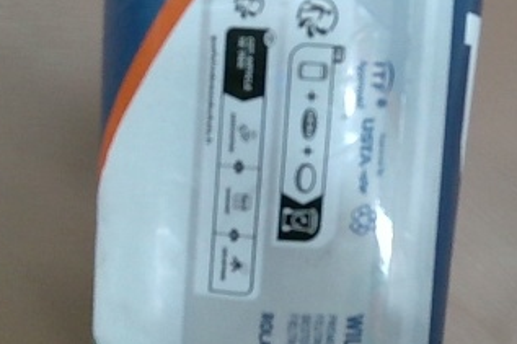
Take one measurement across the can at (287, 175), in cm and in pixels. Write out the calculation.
True span ~ 6.6 cm
Edge pixels: (99, 171), (459, 180)
Span in pixels = sqrt((459 - 99)**2 + (180 - 171)**2) = 360 px
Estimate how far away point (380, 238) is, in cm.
11.0
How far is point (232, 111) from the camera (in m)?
0.104
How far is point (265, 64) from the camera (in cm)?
10.3
